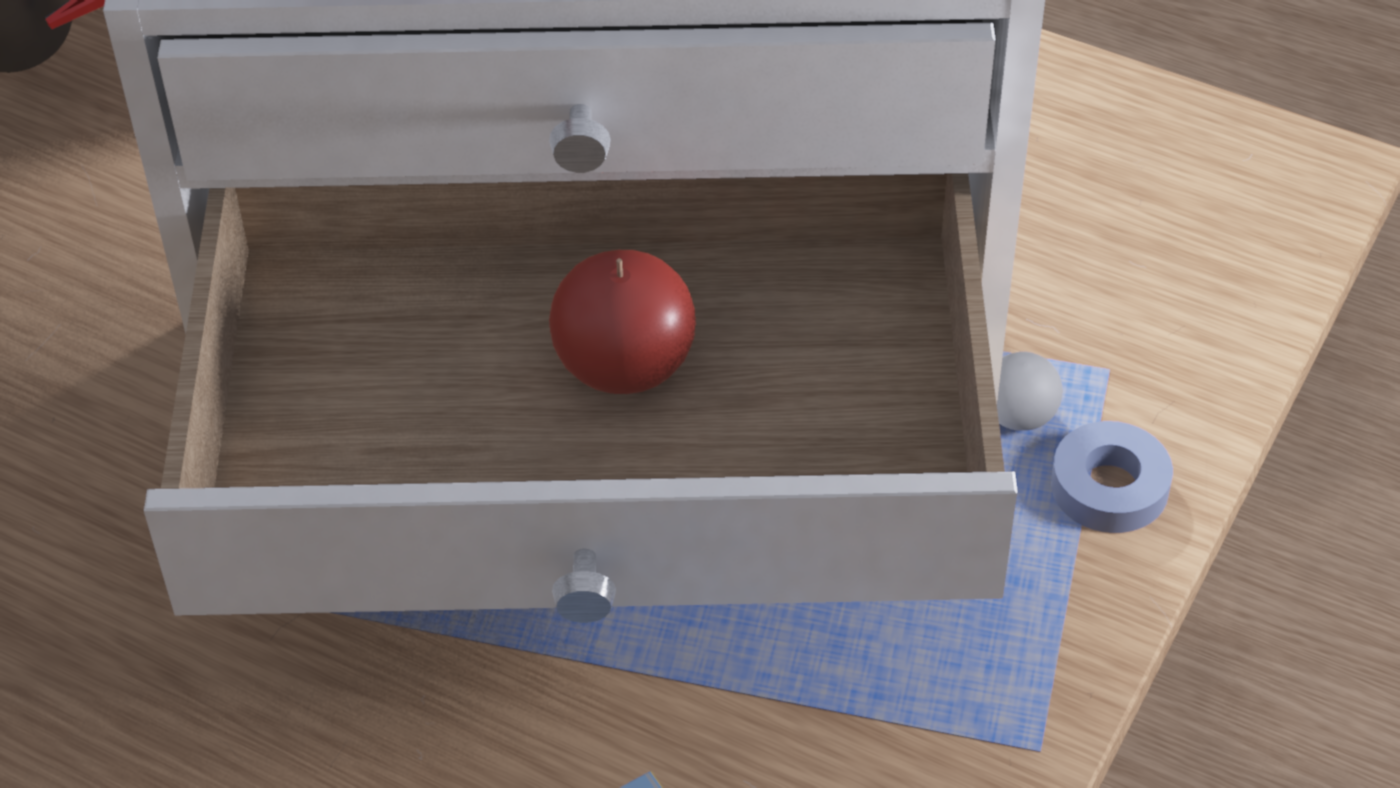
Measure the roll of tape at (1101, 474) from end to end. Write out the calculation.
Actual size: about 6.6 cm
Edge pixels: (1053, 464), (1169, 489)
Size in pixels = sqrt((1169 - 1053)^2 + (489 - 464)^2) = 119 px
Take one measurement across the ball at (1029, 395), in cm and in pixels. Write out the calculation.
Actual size: about 4.5 cm
Edge pixels: (1026, 430), (1034, 353)
Size in pixels = sqrt((1034 - 1026)^2 + (430 - 353)^2) = 77 px
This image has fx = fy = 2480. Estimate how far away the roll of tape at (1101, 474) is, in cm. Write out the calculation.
Distance = focal length * actual size / size in pixels = 2480 * 6.6 / 119 = 137.5 cm
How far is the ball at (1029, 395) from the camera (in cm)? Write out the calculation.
Distance = focal length * actual size / size in pixels = 2480 * 4.5 / 77 = 144.9 cm
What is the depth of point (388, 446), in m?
1.188
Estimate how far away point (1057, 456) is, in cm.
142.6
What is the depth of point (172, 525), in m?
1.075
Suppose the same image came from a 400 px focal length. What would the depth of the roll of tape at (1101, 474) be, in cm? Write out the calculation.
Distance = focal length * actual size / size in pixels = 400 * 6.6 / 119 = 22.2 cm
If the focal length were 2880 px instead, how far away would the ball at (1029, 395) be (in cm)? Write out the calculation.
Distance = focal length * actual size / size in pixels = 2880 * 4.5 / 77 = 168.3 cm
